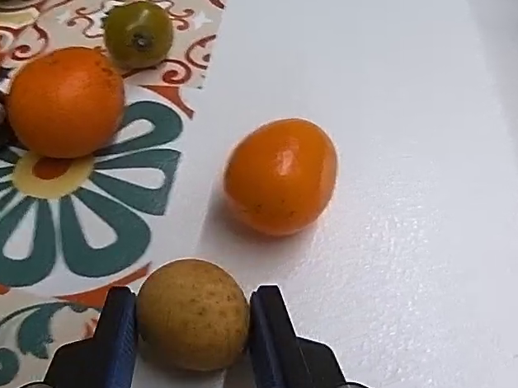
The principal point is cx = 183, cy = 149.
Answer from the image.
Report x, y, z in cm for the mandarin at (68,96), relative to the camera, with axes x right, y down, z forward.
(-3.8, -2.0, 15.0)
